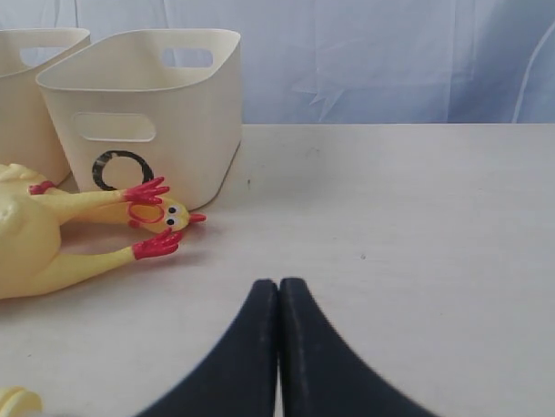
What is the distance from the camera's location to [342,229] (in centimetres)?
46.7

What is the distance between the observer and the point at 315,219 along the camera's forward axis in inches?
18.99

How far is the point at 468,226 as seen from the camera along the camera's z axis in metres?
0.47

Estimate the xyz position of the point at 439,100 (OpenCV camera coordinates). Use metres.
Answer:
(0.278, -0.185, 0.764)

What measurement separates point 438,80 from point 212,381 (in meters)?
0.77

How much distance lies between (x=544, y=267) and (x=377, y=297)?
160 millimetres

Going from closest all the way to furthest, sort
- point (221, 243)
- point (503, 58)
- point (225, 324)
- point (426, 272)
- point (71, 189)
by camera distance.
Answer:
point (225, 324) < point (426, 272) < point (221, 243) < point (71, 189) < point (503, 58)

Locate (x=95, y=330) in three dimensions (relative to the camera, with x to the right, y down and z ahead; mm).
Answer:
(-145, 97, 365)

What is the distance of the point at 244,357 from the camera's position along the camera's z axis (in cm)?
8.0

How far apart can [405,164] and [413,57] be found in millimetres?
250

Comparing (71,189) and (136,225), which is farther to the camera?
(71,189)

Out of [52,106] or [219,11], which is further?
[219,11]

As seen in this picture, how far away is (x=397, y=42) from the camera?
0.72 metres

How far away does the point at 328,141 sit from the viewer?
2.100 feet

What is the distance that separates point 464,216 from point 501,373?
0.20 meters

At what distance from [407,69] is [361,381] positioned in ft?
2.45

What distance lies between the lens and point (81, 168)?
1.539 feet

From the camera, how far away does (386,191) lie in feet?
1.73

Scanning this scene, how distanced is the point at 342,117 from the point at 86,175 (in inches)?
18.71

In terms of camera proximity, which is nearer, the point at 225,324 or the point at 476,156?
the point at 225,324

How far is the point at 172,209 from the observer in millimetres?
431

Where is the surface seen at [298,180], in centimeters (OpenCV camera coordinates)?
(2.6, -3.4, 55.2)

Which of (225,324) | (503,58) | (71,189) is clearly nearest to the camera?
(225,324)
